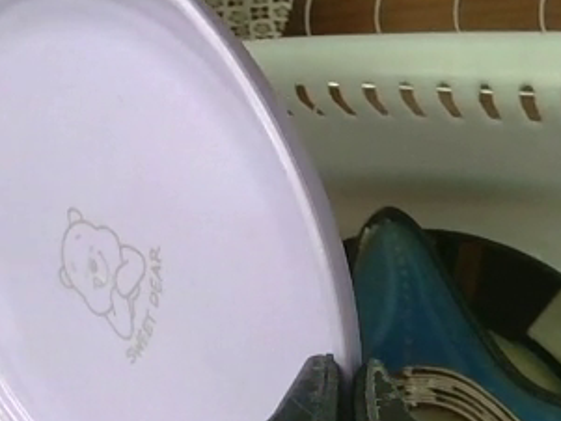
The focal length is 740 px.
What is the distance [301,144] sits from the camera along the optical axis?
138 millimetres

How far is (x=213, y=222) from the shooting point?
0.18 m

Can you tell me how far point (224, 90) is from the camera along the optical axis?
163 millimetres

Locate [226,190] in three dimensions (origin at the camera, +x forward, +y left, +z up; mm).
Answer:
(173, 12, 4)

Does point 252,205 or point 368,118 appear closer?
point 252,205

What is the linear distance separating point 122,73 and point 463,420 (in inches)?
7.12

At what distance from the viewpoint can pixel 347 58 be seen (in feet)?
0.72

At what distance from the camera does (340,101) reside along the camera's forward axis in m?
0.23

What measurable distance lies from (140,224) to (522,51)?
0.363 feet

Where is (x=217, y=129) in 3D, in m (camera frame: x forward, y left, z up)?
(0.170, 0.014, 0.018)

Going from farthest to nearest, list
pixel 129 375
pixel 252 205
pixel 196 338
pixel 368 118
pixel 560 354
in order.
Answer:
pixel 560 354 > pixel 368 118 > pixel 129 375 > pixel 196 338 > pixel 252 205

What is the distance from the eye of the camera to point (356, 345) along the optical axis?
0.14 m

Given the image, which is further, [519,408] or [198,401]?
[519,408]

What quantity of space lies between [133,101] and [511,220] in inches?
7.19

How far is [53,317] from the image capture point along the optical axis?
23.1 cm

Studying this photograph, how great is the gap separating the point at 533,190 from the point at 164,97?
15.2 cm

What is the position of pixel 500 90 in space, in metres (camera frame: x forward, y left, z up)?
(0.199, -0.060, 0.033)

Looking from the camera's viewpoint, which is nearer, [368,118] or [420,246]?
[368,118]

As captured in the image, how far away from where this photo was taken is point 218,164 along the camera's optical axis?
173 millimetres

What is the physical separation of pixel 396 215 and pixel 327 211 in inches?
5.66

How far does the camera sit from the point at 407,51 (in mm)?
211

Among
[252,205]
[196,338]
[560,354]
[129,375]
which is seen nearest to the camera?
[252,205]
